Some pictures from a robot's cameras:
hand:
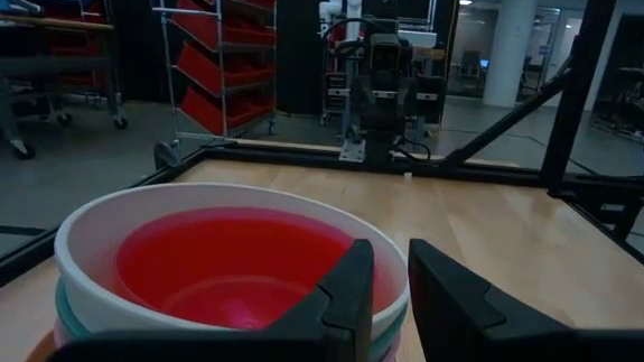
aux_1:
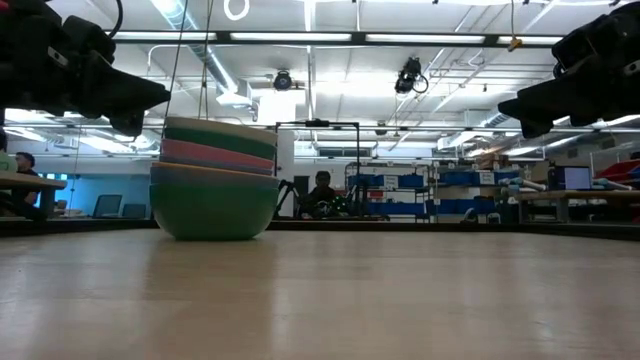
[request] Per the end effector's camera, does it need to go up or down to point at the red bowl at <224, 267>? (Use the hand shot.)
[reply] down
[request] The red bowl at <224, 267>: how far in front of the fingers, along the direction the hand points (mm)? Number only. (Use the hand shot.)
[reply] 95
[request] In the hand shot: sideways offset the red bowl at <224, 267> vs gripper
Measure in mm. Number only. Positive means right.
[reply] -94
